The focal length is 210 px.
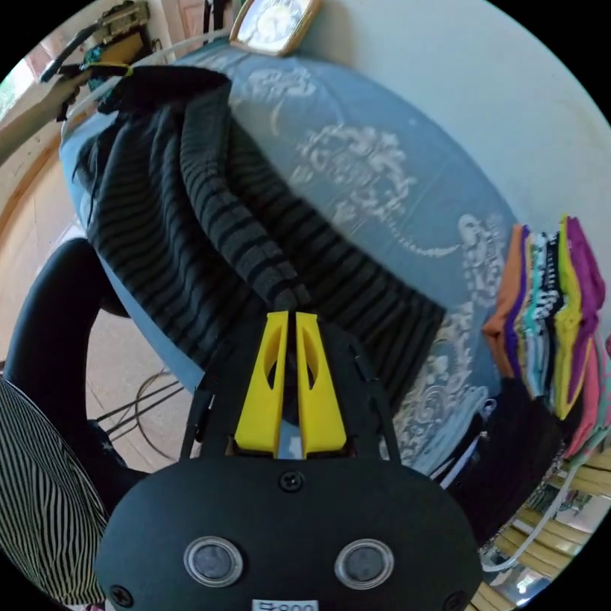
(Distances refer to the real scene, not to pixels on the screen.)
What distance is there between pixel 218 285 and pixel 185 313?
6.6 cm

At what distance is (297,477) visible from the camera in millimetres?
43

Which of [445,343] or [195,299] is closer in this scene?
[195,299]

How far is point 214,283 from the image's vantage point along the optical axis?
26.8 centimetres

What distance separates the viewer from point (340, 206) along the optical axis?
1.171ft

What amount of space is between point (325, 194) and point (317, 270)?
6.43 inches

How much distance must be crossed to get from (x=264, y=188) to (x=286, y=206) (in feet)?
0.16

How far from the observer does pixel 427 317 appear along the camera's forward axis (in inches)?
12.83

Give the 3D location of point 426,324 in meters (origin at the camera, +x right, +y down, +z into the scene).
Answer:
(0.207, 0.029, 0.324)

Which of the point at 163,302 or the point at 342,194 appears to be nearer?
the point at 163,302

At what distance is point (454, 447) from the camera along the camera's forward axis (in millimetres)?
267

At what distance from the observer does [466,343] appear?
35.5cm

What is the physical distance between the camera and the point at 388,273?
33.7 cm

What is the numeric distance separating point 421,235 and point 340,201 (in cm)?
17.3

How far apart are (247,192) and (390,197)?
0.27 meters

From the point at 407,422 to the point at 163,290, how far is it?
1.509ft

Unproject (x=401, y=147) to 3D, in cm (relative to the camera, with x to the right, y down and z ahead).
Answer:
(23.8, -38.7, 40.4)

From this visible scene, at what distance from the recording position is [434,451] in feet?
0.95

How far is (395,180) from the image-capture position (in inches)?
15.14

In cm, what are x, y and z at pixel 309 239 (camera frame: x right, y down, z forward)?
(0.7, -10.0, 31.0)

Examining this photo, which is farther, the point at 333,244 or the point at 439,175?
the point at 439,175
